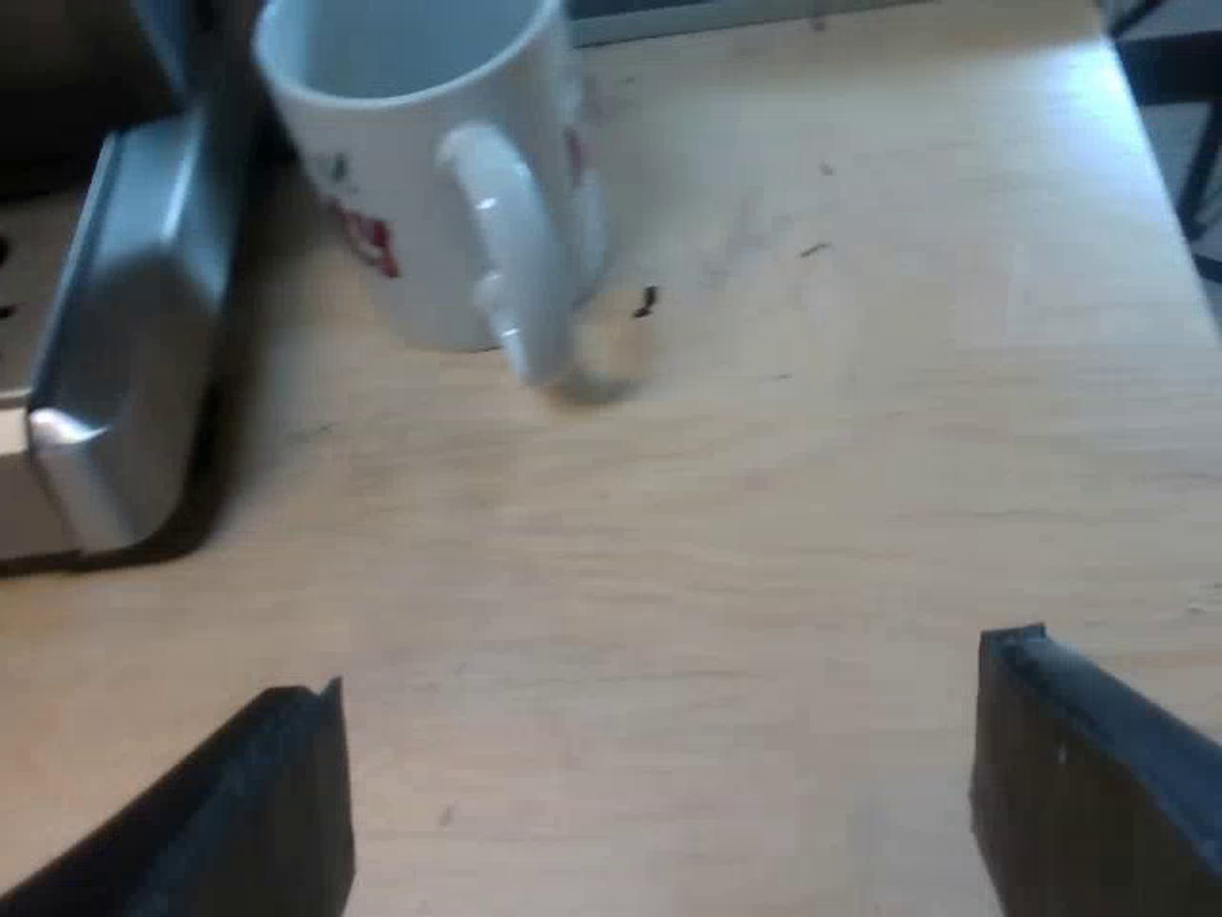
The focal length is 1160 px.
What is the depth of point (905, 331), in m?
0.343
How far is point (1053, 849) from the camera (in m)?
0.095
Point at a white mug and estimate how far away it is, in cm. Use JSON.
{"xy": [430, 113], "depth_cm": 28.8}
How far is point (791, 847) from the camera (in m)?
0.265
